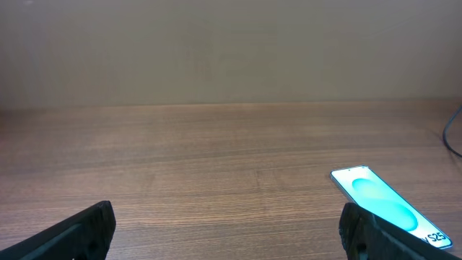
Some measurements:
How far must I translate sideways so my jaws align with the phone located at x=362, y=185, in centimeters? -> 19.3 to the right
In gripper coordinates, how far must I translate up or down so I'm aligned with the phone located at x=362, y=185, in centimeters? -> 15.1 down
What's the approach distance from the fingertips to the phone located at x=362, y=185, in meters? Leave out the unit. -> 0.203
